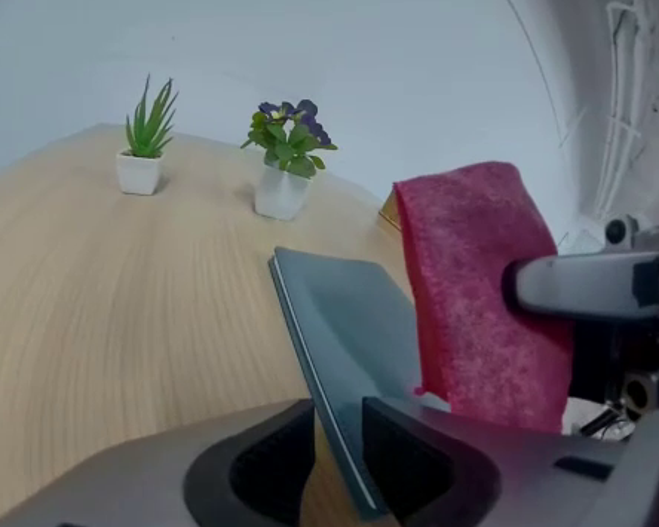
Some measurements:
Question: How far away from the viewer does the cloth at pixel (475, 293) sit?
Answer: About 8.6 cm.

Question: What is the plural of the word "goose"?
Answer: The plural of "goose" is "geese".

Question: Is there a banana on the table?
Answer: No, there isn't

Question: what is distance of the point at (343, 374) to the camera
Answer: About 13.5 cm.

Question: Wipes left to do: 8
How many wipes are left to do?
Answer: 8 wipes

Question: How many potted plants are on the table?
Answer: Two

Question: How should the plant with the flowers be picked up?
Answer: Gently, by its pot

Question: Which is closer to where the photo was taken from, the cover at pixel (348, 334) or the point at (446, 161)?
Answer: The cover at pixel (348, 334).

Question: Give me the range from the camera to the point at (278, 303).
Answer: About 18.2 cm.

